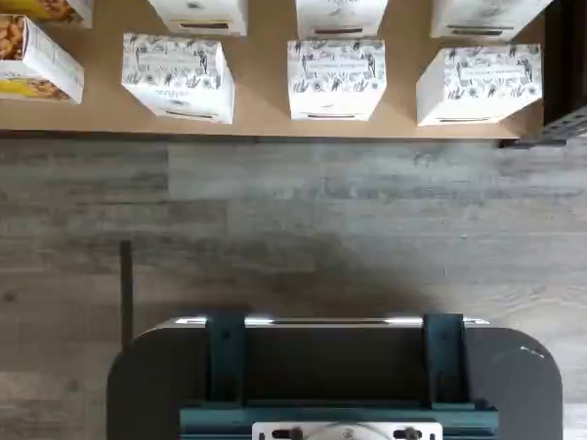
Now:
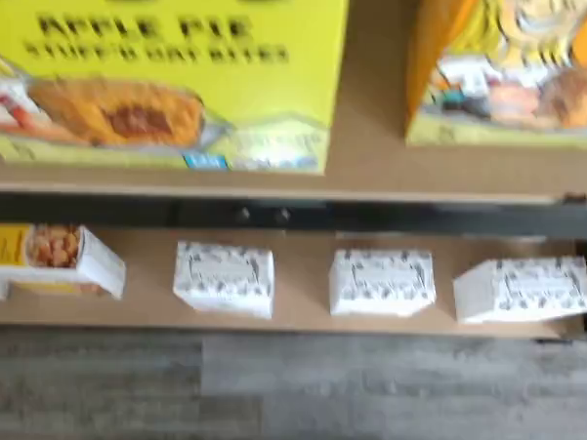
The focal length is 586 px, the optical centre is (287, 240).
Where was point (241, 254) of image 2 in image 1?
[189, 44]
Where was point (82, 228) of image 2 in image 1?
[25, 19]
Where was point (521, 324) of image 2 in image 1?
[479, 124]
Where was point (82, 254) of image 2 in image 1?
[27, 45]
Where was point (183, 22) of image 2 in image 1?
out of view
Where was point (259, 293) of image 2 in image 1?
[208, 84]
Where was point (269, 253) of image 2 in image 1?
[217, 43]
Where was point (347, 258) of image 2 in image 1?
[297, 48]
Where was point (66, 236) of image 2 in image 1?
[10, 26]
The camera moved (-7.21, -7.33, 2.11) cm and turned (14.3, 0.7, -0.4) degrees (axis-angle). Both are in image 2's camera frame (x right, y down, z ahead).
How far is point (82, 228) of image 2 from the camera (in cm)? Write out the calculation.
In image 1: (25, 19)
Lens distortion: small
Corrected for the turn = (25, 19) rotated by (-14.3, -0.7, 0.4) degrees = (33, 172)
Parallax in y = 172 − 228 = -56 px
Pixels from centre = 172 − 240 = -68 px
Depth = (focal length × move down − pixels from centre × move ahead) / parallax = (586 × (-7.33) − (-68) × 2.11) / (-56) = (-4295.38 − (-143.48)) / (-56) = -4151.9 / (-56) = 74.1 cm
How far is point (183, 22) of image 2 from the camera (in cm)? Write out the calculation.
In image 1: out of view, so can't triangulate
Depth ≈ 18.1 cm
